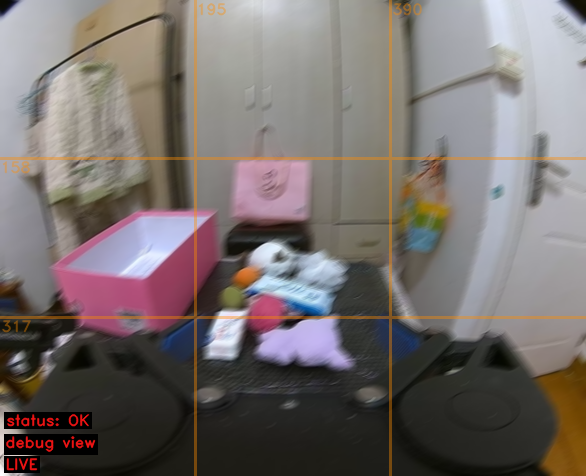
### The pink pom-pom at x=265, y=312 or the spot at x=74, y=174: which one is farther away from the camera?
spot at x=74, y=174

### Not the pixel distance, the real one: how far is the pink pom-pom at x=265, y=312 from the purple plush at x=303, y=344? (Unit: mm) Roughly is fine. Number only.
73

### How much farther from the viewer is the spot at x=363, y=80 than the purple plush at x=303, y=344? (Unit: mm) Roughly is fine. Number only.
708

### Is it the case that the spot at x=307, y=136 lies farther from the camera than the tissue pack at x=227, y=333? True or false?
true

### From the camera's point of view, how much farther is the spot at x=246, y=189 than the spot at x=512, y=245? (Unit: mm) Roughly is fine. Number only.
479

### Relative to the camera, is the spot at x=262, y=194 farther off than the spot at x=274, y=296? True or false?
true

